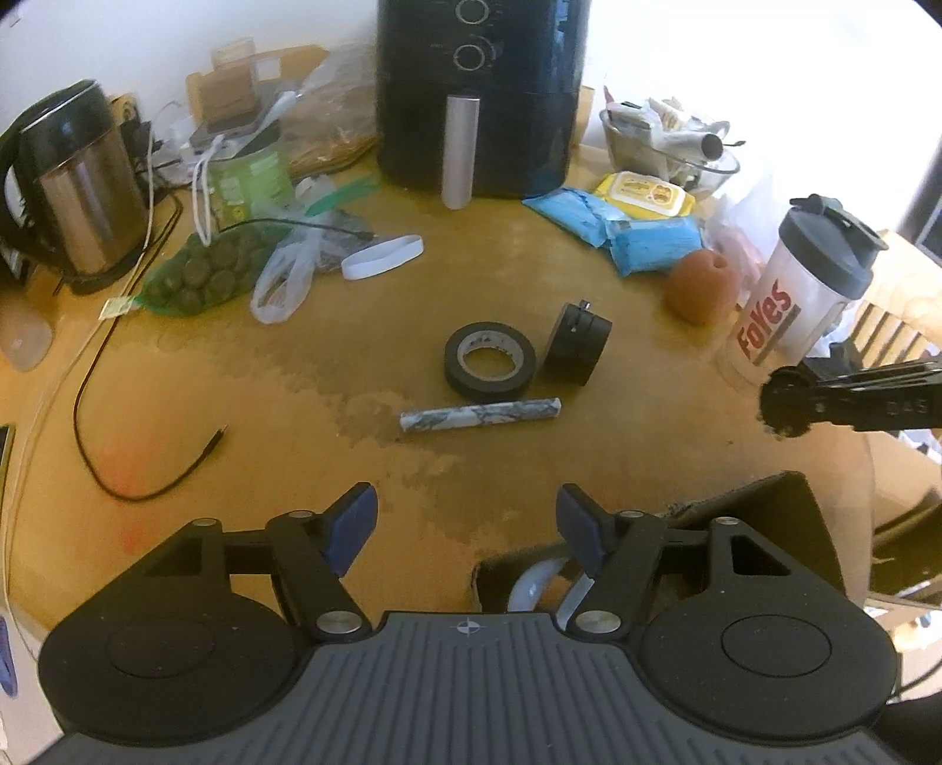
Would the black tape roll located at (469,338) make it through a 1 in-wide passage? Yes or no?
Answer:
No
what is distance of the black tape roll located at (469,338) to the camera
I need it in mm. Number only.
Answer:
359
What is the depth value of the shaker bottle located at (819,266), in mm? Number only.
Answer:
234
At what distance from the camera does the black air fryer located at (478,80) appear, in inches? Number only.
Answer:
15.0
